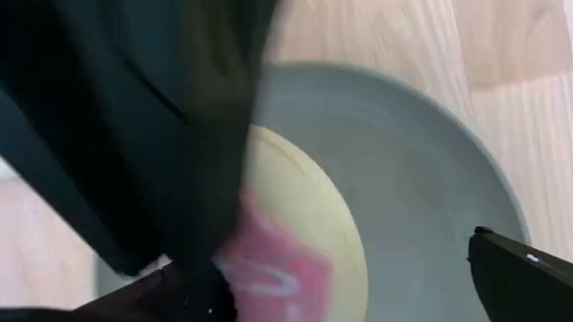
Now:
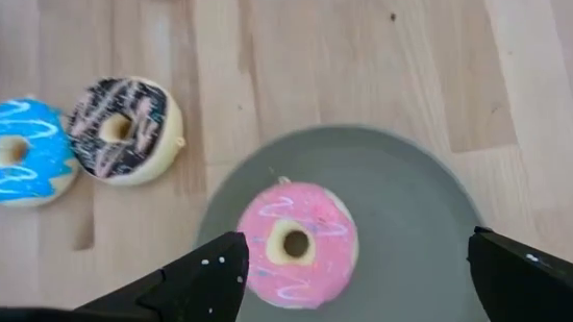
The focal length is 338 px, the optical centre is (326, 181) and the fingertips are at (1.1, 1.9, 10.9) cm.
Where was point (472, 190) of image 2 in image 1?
[499, 144]
